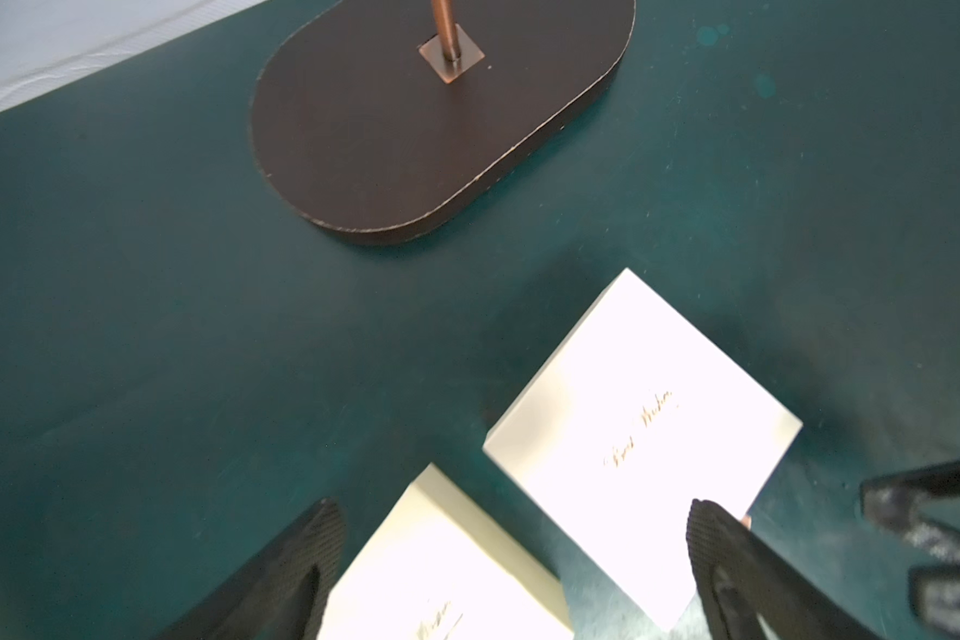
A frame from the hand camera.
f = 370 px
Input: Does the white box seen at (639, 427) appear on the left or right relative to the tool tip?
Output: right
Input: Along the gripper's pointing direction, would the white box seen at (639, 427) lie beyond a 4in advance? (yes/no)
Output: no
